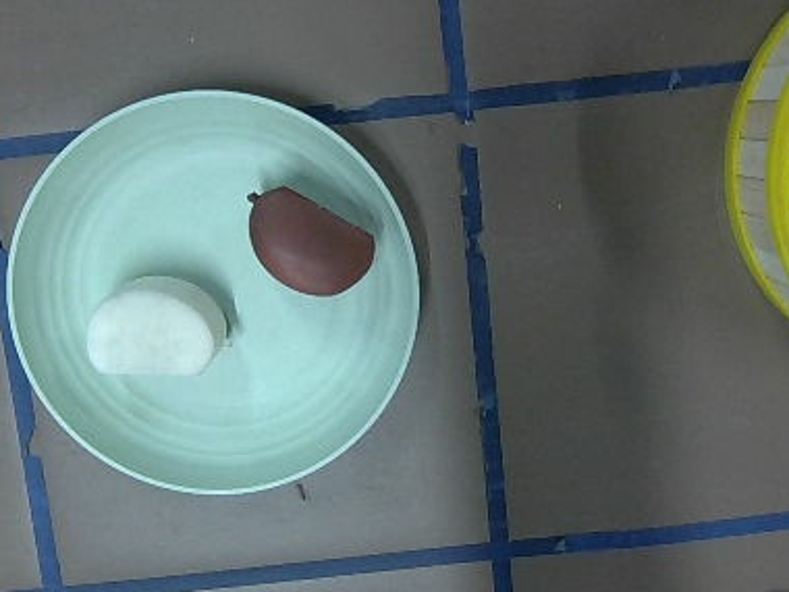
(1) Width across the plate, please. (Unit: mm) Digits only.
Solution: 200
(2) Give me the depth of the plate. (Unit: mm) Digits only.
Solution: 483
